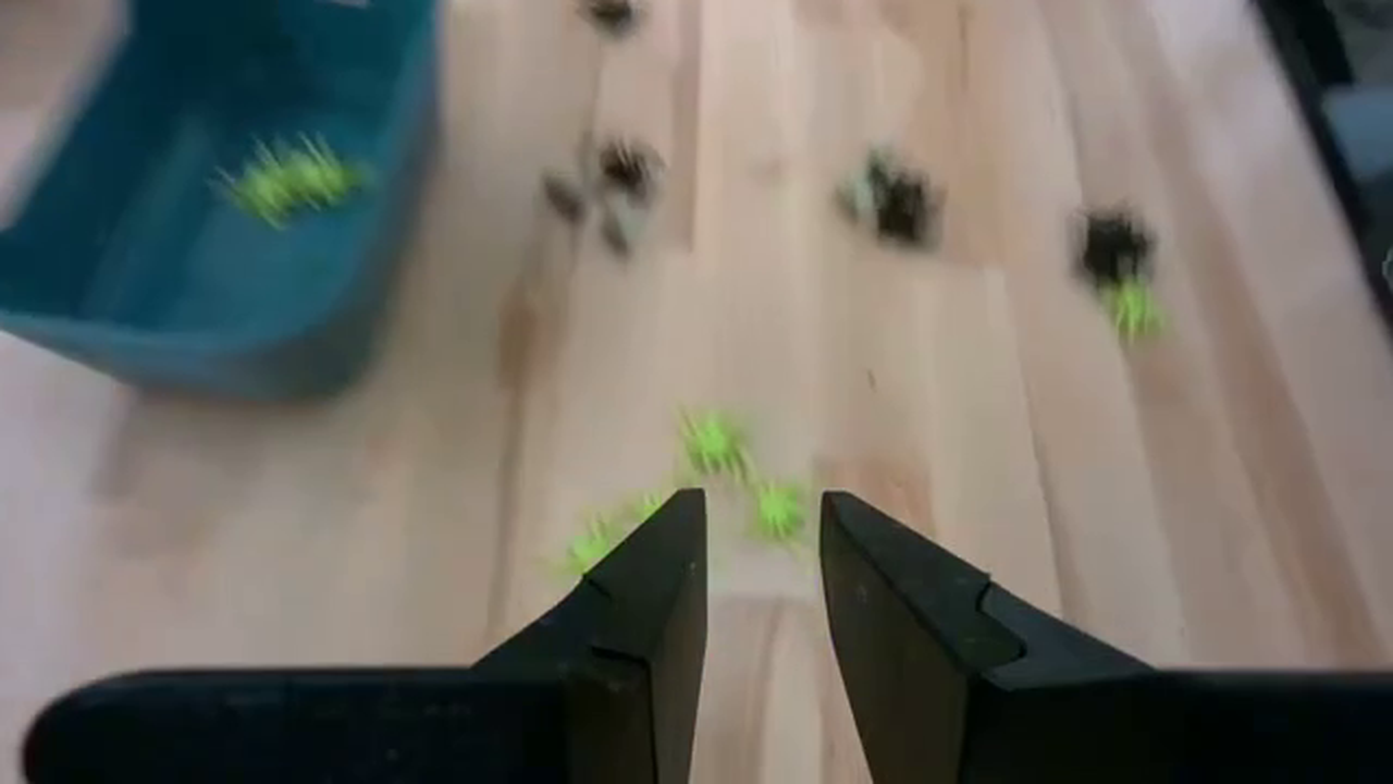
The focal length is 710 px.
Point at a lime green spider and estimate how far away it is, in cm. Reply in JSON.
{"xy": [1128, 301], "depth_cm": 29.2}
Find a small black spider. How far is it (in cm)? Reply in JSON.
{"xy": [1115, 260], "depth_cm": 30.1}
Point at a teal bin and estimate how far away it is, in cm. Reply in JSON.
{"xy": [201, 301], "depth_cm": 22.5}
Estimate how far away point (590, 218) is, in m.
0.27
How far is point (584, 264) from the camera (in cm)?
25.9
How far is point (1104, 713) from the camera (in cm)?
4.4
